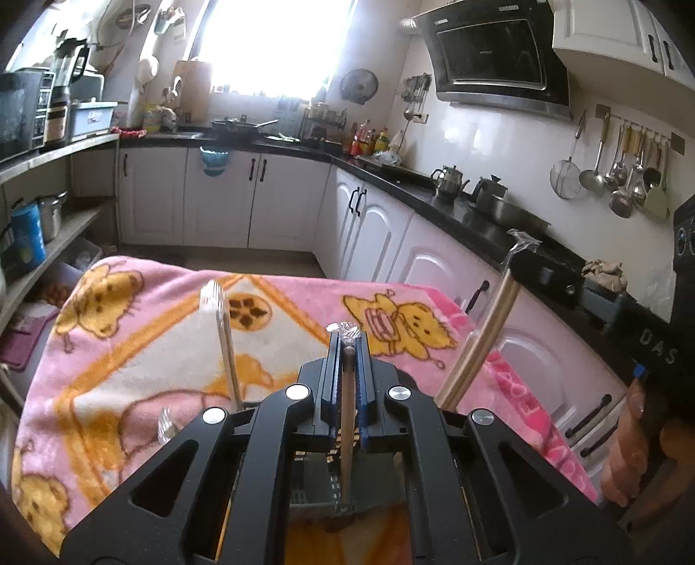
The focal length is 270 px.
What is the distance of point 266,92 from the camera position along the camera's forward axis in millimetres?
1538

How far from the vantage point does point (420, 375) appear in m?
0.384

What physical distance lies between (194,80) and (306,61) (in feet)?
2.738

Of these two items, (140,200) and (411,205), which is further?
(140,200)

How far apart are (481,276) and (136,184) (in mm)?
1629

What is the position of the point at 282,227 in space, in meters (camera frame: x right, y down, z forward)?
(-0.387, -0.301, 1.561)

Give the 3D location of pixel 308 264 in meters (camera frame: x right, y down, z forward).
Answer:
(-0.236, -0.079, 1.641)

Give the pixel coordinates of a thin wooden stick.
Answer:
(346, 417)

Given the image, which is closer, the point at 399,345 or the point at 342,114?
the point at 399,345

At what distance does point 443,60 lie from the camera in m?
1.078

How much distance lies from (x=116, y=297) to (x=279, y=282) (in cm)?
31.1

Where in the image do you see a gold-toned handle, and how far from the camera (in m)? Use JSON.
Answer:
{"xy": [482, 339], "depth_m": 0.156}

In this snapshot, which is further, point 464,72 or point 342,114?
point 342,114

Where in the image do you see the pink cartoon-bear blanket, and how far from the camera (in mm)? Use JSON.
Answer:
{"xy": [130, 330], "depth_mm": 288}

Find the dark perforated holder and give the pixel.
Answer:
(313, 491)

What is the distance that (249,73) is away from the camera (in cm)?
143.1

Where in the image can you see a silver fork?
(219,330)

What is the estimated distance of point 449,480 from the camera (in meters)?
0.044

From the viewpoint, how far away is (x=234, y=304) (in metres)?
0.414

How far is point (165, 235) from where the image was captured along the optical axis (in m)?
1.295

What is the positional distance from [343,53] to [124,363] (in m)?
2.207

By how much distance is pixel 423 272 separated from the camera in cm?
78.9
